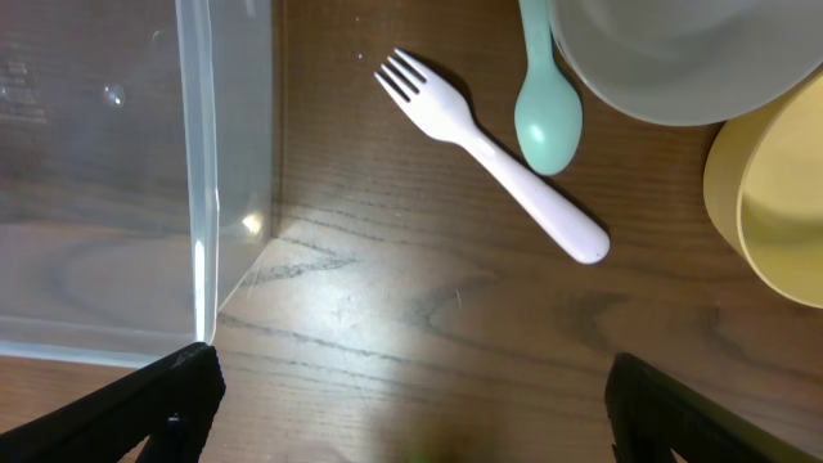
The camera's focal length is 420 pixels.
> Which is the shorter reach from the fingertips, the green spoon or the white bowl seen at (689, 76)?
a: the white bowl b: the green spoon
b
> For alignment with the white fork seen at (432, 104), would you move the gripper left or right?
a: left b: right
b
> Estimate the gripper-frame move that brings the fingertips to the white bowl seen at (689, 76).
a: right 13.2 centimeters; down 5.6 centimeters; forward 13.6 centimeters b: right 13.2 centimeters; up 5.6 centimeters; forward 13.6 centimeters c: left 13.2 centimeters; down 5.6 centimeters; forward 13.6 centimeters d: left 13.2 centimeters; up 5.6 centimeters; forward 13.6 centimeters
b
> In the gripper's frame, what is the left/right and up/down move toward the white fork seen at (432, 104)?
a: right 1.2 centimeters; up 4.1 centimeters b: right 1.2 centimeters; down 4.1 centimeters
a
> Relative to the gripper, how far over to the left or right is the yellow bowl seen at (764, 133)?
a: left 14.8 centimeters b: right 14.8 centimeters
b
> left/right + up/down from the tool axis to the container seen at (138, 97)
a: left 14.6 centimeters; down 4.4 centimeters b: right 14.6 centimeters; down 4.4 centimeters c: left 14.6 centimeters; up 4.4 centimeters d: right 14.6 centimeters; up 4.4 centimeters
c
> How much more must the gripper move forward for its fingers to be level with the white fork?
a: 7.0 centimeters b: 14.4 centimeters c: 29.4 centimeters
b
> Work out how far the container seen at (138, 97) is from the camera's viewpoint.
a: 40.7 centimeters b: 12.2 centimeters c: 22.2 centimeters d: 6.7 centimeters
c
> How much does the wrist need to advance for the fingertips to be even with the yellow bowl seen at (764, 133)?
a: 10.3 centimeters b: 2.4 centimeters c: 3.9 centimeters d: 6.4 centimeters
a
